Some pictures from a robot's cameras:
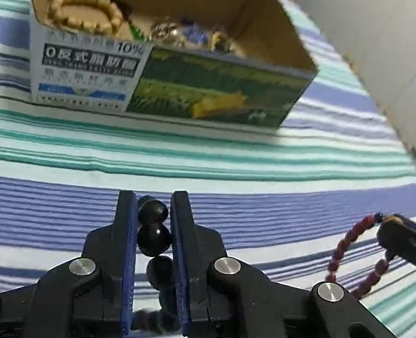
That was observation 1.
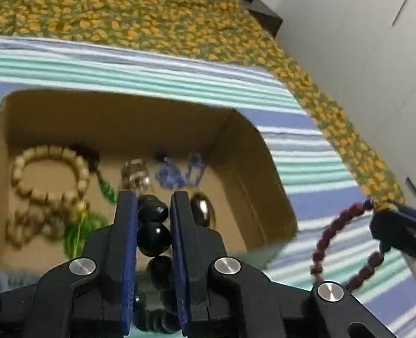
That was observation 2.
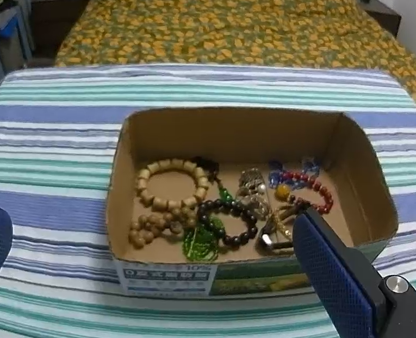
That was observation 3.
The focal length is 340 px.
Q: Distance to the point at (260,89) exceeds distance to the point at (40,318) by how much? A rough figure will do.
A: about 32 cm
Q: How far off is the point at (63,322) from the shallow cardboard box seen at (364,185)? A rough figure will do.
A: about 37 cm
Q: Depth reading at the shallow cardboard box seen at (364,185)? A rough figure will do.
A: about 38 cm
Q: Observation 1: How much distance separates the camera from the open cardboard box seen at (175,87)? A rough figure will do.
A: about 28 cm
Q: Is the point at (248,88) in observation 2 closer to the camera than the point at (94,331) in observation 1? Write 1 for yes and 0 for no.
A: 0
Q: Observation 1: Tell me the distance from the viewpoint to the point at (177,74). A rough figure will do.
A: about 27 cm
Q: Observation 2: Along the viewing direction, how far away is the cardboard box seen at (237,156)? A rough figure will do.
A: about 44 cm
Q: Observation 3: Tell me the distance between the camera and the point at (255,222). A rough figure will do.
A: about 39 cm
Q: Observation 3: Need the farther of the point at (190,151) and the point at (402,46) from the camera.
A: the point at (402,46)
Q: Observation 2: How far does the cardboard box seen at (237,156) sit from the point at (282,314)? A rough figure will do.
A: about 37 cm
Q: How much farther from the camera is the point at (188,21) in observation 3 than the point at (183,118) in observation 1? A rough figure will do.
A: 122 cm
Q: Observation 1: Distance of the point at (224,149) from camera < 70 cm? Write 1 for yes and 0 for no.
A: 1
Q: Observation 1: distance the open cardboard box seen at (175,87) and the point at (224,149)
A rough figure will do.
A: about 8 cm
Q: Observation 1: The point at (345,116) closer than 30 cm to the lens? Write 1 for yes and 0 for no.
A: 0
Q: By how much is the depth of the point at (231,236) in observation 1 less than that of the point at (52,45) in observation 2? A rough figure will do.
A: 25 cm
